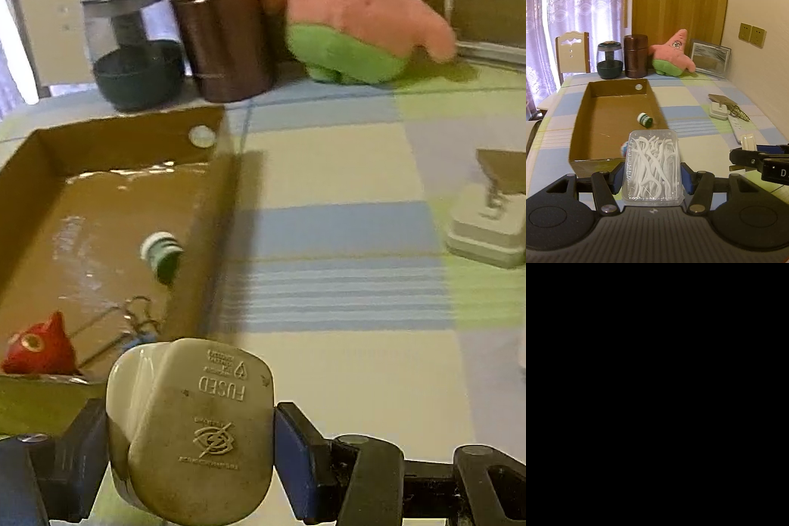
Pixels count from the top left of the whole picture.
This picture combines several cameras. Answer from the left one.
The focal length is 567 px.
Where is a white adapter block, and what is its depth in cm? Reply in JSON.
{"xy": [487, 224], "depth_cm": 36.2}
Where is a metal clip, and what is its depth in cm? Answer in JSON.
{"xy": [137, 319], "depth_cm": 41.8}
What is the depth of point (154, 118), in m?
0.556
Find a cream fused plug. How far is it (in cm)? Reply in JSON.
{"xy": [194, 437], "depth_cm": 12.2}
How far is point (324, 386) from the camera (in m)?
0.335
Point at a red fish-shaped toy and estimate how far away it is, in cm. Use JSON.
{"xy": [39, 350], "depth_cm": 32.6}
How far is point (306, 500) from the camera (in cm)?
9.5
